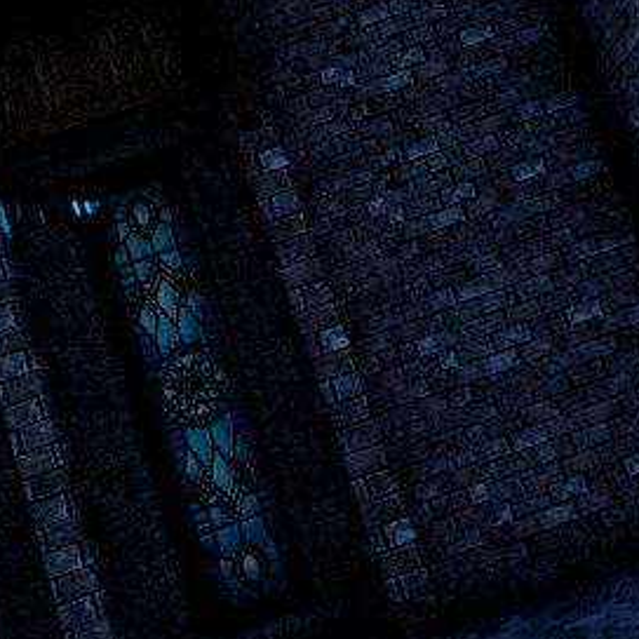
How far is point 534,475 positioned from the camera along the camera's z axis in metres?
7.21

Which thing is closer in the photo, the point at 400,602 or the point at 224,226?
the point at 400,602

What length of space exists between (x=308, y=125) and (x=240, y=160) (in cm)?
83

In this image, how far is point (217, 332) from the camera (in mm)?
8110

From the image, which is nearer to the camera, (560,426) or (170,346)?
(560,426)

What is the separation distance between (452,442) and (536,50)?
4152 millimetres

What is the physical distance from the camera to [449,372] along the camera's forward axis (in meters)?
7.38

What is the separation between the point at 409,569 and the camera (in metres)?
7.19

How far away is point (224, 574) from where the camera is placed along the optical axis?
787 cm

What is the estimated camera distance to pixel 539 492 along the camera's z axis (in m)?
7.19

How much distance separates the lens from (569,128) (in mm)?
7474

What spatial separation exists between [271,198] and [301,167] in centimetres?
46

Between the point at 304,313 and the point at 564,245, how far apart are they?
8.90 ft

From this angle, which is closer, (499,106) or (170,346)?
(499,106)

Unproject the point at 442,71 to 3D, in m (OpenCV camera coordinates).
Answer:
(1.31, -2.61, 7.66)

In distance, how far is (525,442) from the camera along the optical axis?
7243 mm

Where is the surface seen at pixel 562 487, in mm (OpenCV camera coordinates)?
(2370, 1606, 7171)

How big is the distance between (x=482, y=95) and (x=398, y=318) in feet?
8.19

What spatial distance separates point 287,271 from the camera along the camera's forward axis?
24.8 feet

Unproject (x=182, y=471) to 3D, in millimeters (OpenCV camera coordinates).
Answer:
(-1377, 1534, 8012)

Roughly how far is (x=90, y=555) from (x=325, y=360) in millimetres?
2897
